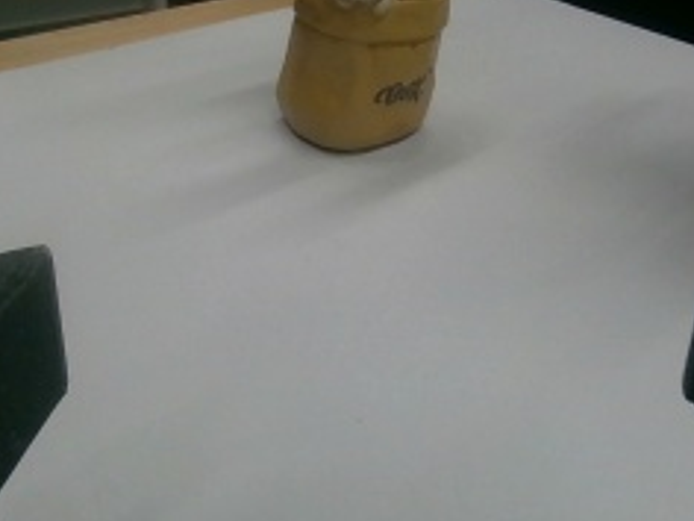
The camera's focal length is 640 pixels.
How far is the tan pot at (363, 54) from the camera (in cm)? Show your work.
Real size: about 7.5 cm
Edges: (289, 40), (433, 70)
Size in pixels = sqrt((433 - 289)^2 + (70 - 40)^2) = 147 px
Distance from the camera = focal length * real size / size in pixels = 640 * 7.5 / 147 = 32.7 cm
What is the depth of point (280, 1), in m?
0.58
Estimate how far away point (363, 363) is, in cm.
22.2
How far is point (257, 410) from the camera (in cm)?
20.3
